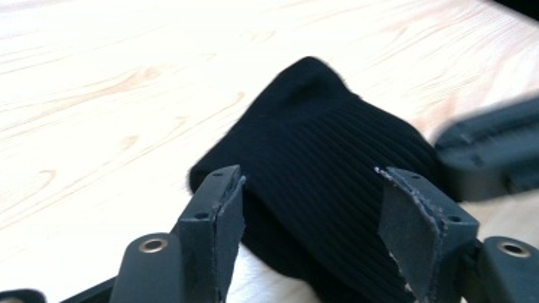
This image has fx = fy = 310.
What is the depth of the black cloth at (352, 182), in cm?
15.3
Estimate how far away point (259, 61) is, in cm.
27.2
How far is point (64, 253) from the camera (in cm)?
15.5
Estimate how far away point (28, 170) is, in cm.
18.2
